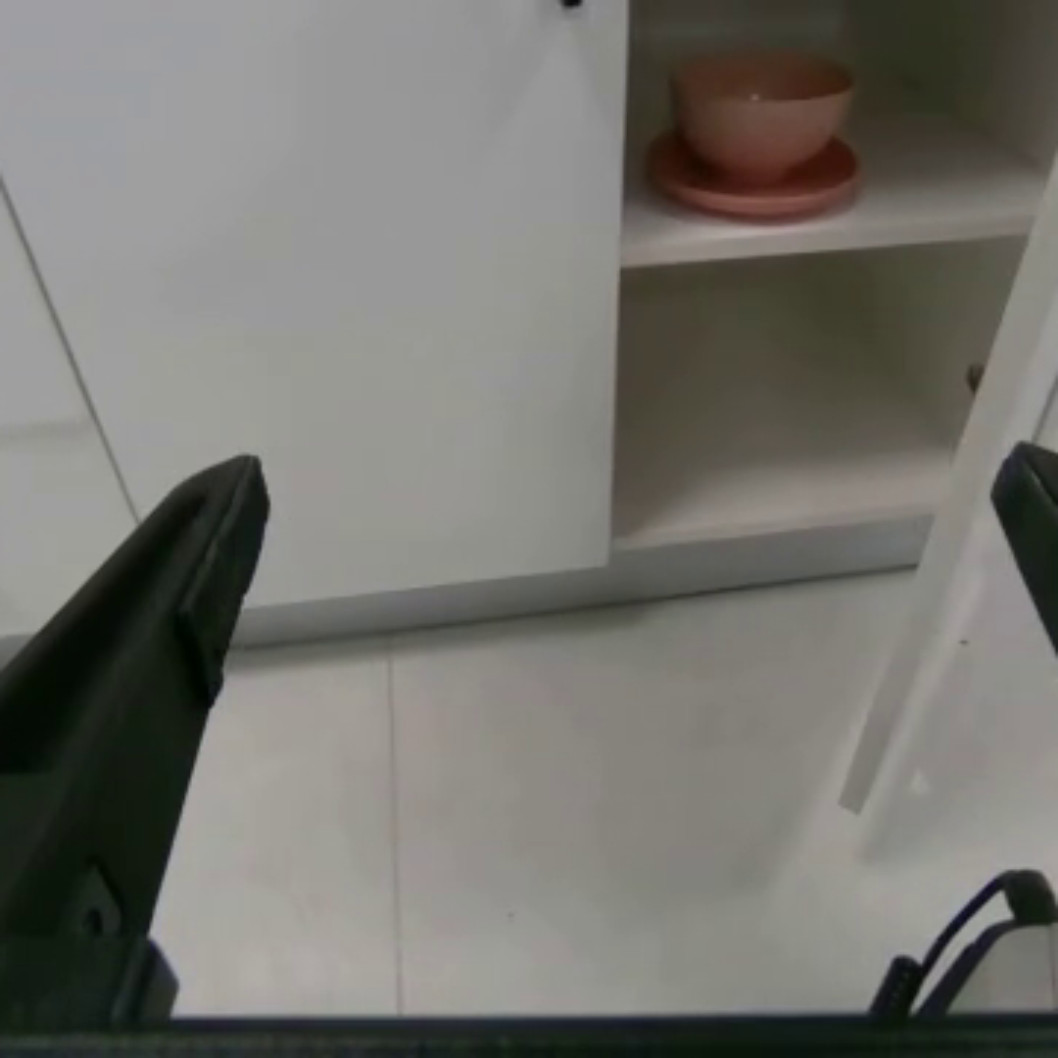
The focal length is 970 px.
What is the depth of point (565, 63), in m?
0.59
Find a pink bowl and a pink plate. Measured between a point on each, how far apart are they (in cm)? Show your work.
Pink bowl: at (765, 107), depth ≈ 69.6 cm
Pink plate: at (753, 186), depth ≈ 73.2 cm
Offset in the image plane ≈ 4.5 cm
Depth offset = 73.2 − 69.6 = 3.6 cm
Distance = √(offset in the image plane² + depth offset²) = √(4.5² + 3.6²) = 5.8 cm
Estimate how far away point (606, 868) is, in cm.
76.1
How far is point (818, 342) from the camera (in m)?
1.06
